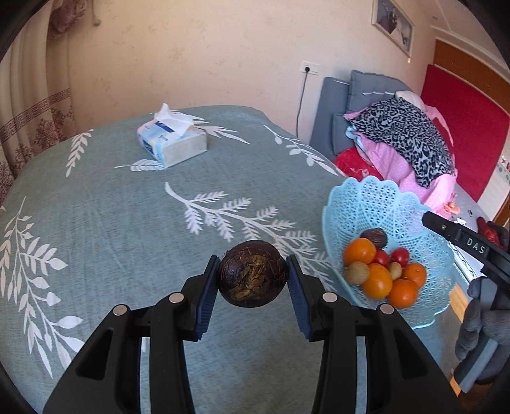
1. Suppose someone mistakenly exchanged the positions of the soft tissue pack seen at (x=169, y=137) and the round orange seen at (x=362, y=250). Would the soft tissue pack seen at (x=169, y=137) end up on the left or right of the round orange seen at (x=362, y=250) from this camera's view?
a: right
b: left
a
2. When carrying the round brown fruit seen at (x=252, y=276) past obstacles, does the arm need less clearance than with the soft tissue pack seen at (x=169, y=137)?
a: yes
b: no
a
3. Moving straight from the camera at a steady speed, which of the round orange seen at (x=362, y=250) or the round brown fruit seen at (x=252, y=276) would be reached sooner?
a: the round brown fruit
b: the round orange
a
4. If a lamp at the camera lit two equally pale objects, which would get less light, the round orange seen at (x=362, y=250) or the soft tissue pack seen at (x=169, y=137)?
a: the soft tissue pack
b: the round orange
a
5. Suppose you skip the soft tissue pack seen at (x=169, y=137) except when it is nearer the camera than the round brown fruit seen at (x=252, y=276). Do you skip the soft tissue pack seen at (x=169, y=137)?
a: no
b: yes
b
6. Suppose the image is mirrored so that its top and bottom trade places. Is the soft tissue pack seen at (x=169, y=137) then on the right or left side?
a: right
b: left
b
